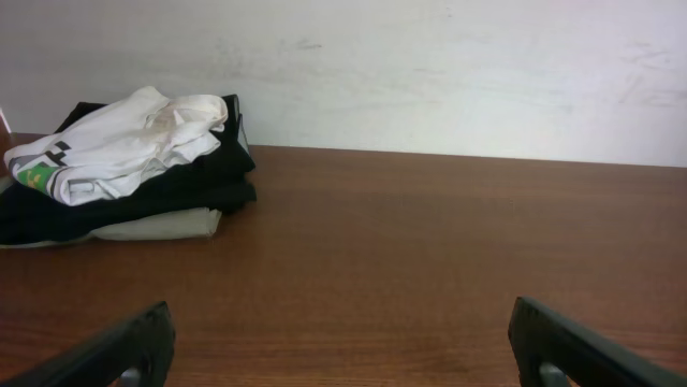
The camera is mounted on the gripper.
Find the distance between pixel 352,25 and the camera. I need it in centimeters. 52.6 cm
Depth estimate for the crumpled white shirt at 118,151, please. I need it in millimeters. 419 mm
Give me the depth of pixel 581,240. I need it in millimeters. 430 mm
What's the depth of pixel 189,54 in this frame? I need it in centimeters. 54.1 cm
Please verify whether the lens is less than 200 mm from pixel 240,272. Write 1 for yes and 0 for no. 0
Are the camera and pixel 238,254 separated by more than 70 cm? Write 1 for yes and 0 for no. 0
